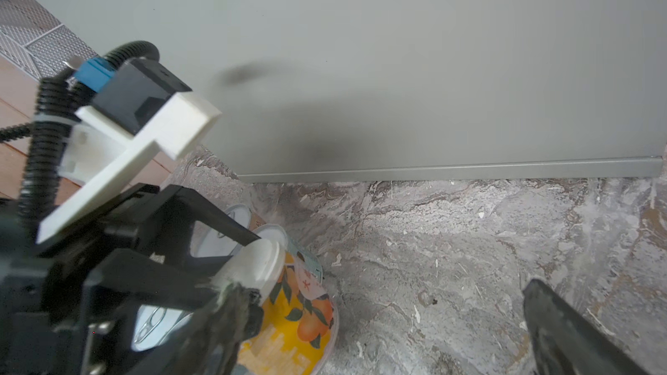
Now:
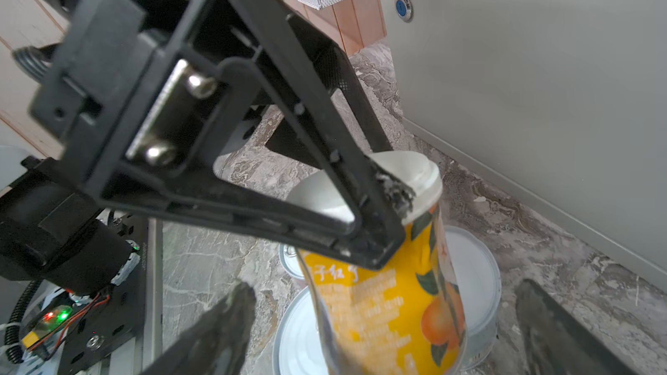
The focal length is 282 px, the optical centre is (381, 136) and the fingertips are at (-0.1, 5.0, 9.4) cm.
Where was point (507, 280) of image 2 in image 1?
[325, 238]
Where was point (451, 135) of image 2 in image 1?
[276, 167]
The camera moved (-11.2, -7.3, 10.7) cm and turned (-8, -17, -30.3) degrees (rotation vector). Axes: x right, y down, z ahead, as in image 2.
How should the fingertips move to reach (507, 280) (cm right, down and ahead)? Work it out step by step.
Same point in image 1: (325, 238)
Lens distortion: small
Without the rotation = (325, 238) rotated by (8, 17, 30.3) degrees = (375, 176)
Shift in x = 375 - 507 = -132 px
Pixels from centre = 375 - 381 = -6 px
Depth = (focal length * move right - pixels from centre * move ahead) / shift = (282 * (-11.2) - (-6) * 10.7) / (-132) = (-3158.4 - (-64.2)) / (-132) = -3094.2 / (-132) = 23.4 cm
Right of the camera ~ 10.6 cm
Down from the camera ~ 11.3 cm
Offset = (right, down, depth) - fingertips = (10.6, 11.3, 23.4) - (-0.1, 5.0, 9.4) = (10.7, 6.3, 14.0) cm
Between the fingers? no
